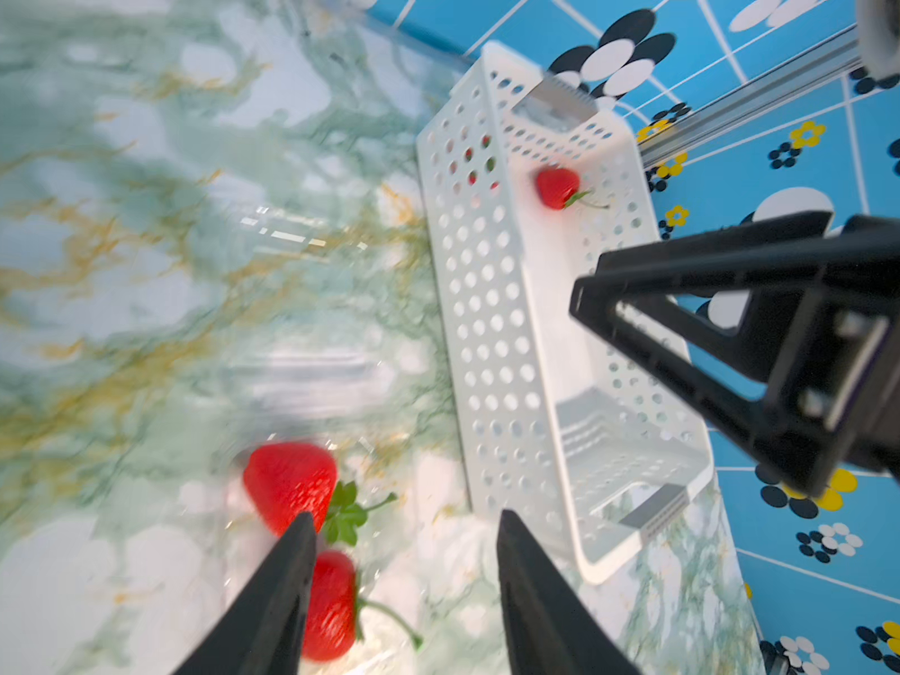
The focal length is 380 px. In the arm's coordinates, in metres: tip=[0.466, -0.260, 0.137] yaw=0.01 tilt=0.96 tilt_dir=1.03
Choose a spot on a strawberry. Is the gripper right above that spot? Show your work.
Strawberry: at (289, 476)
Where the gripper would land: (268, 492)
Gap right in the image ≈ 0.008 m
Gap up in the image ≈ 0.006 m
Image right, in the arm's axes = (cos(yaw), sin(yaw)) = (cos(0.01), sin(0.01)) = (1.000, 0.010)
Image up, in the arm's axes = (-sin(yaw), cos(yaw)) = (-0.010, 1.000)
Move = gap right · image right + gap up · image up = 0.008 · (1.000, 0.010) + 0.006 · (-0.010, 1.000) = (0.008, 0.006) m
Target = tip + move = (0.466, -0.260) + (0.008, 0.006) = (0.474, -0.254) m
Length of the move = √(0.008² + 0.006²) = 0.010 m
Lined up (within 0.02 m)? 0.010 < 0.02, so yes
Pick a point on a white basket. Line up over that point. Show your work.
White basket: at (544, 387)
Where the gripper would land: (268, 492)
Gap right in the image ≈ 0.118 m
Gap up in the image ≈ 0.046 m
Image right, in the arm's axes = (cos(yaw), sin(yaw)) = (cos(0.01), sin(0.01)) = (1.000, 0.010)
Image up, in the arm's axes = (-sin(yaw), cos(yaw)) = (-0.010, 1.000)
Move = gap right · image right + gap up · image up = 0.118 · (1.000, 0.010) + 0.046 · (-0.010, 1.000) = (0.118, 0.047) m
Target = tip + move = (0.466, -0.260) + (0.118, 0.047) = (0.584, -0.213) m
Length of the move = √(0.118² + 0.047²) = 0.127 m
Lined up already (within 0.02 m)? 0.127 ≥ 0.02, so no
